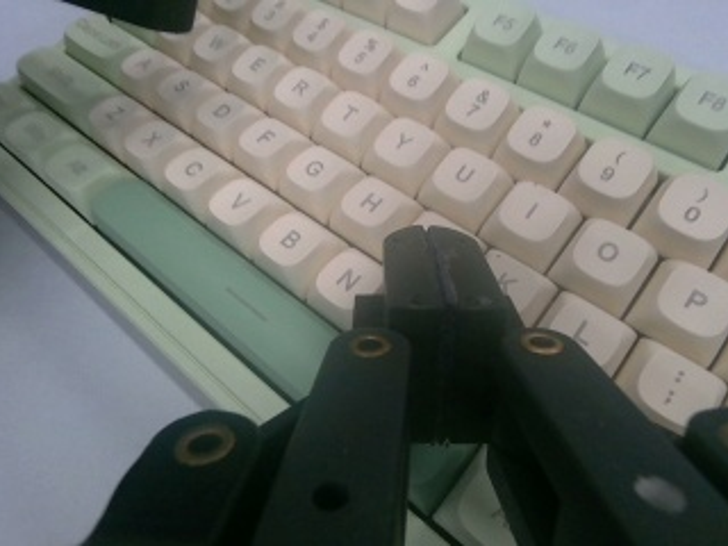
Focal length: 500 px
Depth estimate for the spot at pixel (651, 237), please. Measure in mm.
105 mm
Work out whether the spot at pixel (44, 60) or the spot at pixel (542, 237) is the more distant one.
the spot at pixel (44, 60)
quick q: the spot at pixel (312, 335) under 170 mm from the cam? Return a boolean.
true
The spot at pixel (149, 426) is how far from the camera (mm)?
132 mm
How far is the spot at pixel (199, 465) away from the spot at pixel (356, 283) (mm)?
60 mm
